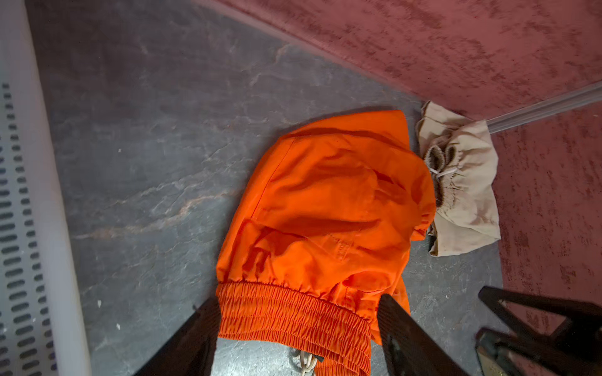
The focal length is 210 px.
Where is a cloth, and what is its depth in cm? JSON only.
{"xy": [337, 202], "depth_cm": 27.9}
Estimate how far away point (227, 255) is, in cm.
25.5
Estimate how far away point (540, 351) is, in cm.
15.4
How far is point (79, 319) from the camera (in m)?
0.181
